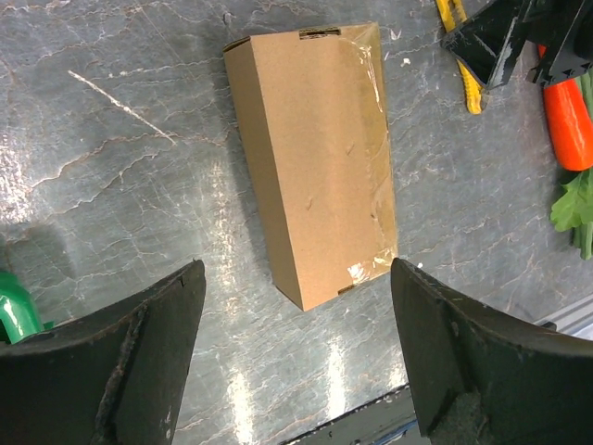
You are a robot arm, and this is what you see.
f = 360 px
the red-orange vegetable at (567, 121) forward offset from the jaw tips along the gripper's axis	28 cm
the red-orange vegetable at (567, 121) left or right of hand	right
